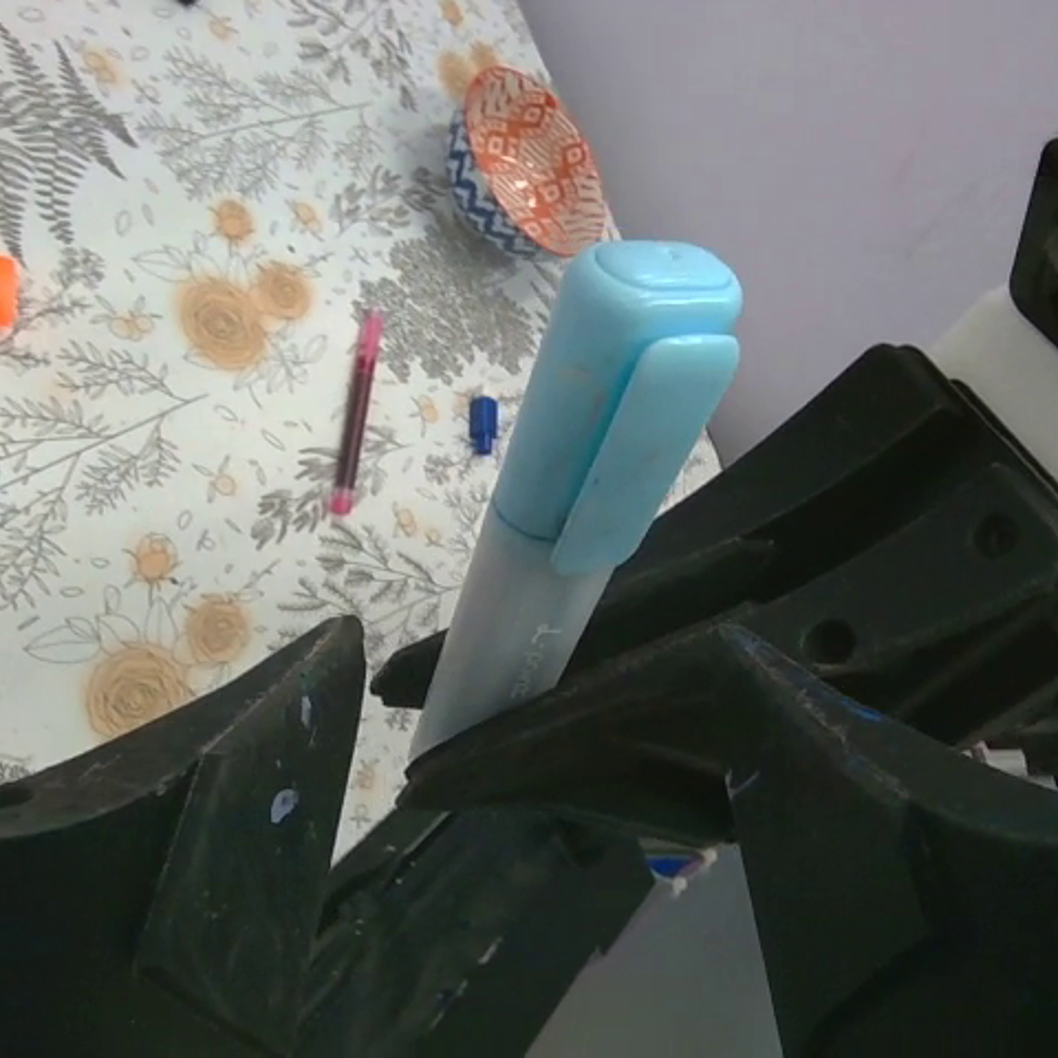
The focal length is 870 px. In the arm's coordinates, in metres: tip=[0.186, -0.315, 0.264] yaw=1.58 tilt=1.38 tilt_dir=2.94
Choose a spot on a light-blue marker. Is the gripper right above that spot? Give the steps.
Light-blue marker: at (635, 364)
Going straight down, the gripper lands at: (534, 641)
Gap right in the picture ~ -0.038 m, after correcting for the viewing angle (in raw pixels, the point is right of the landing spot)
Gap up in the picture ~ 0.013 m
Picture right, in the arm's axes = (cos(yaw), sin(yaw)) = (cos(1.58), sin(1.58)) = (-0.009, 1.000)
Picture up, in the arm's axes = (-sin(yaw), cos(yaw)) = (-1.000, -0.009)
Move = gap right * picture right + gap up * picture up = -0.038 * (-0.009, 1.000) + 0.013 * (-1.000, -0.009) = (-0.013, -0.038) m
Target = tip + move = (0.186, -0.315) + (-0.013, -0.038) = (0.173, -0.353) m
Length of the move = sqrt((-0.013)**2 + (-0.038)**2) = 0.040 m
Lined up (within 0.02 m)? 0.040 >= 0.02, so no
